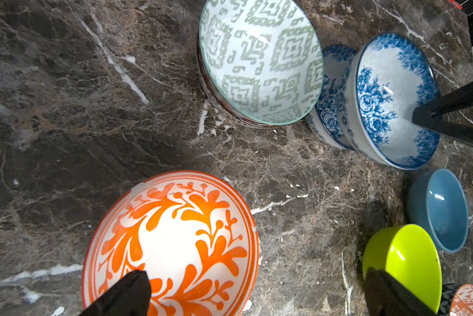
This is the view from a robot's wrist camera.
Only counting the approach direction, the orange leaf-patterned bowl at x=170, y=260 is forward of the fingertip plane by 67 mm.
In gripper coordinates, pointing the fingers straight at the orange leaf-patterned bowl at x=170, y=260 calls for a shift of 72 mm left and 72 mm down.
